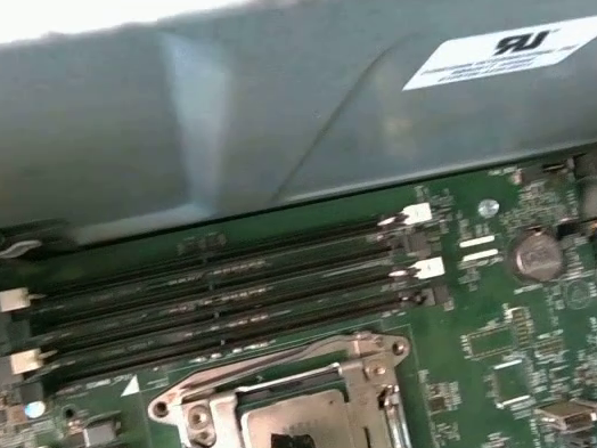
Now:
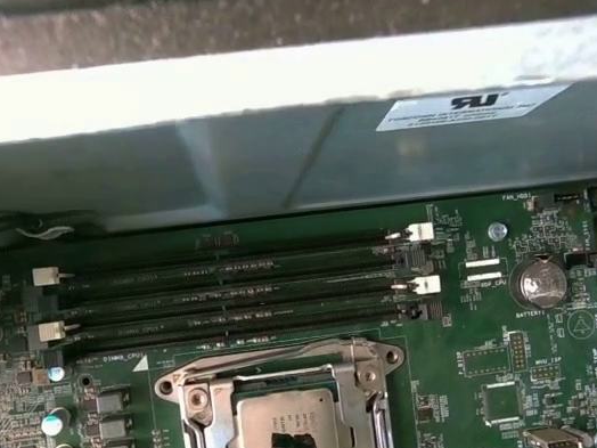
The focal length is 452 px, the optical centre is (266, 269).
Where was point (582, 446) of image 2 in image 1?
[596, 416]
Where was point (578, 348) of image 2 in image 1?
[577, 318]
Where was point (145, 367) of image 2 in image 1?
[135, 390]
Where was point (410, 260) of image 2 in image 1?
[410, 244]
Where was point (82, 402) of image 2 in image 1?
[67, 438]
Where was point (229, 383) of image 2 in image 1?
[231, 396]
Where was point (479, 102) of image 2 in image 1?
[525, 43]
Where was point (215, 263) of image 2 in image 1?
[203, 268]
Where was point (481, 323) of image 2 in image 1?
[482, 303]
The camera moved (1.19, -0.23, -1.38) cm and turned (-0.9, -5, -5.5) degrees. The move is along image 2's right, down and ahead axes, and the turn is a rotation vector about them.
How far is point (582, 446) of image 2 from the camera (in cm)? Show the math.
In image 1: (596, 416)
Lens distortion: small
Corrected for the turn = (596, 416) rotated by (0.9, 5, 5.5) degrees = (642, 453)
Parallax in x = 642 − 582 = 60 px
Pixels from centre = 642 − 266 = 376 px
Depth = (focal length × move right − pixels from centre × move ahead) / parallax = (452 × 1.19 − 376 × (-1.38)) / 60 = (537.88 − (-518.88)) / 60 = 1056.76 / 60 = 17.6 cm
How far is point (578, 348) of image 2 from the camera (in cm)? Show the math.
In image 1: (577, 318)
Lens distortion: small
Corrected for the turn = (577, 318) rotated by (0.9, 5, 5.5) degrees = (632, 347)
Parallax in x = 632 − 578 = 54 px
Pixels from centre = 632 − 266 = 366 px
Depth = (focal length × move right − pixels from centre × move ahead) / parallax = (452 × 1.19 − 366 × (-1.38)) / 54 = (537.88 − (-505.08)) / 54 = 1042.96 / 54 = 19.3 cm
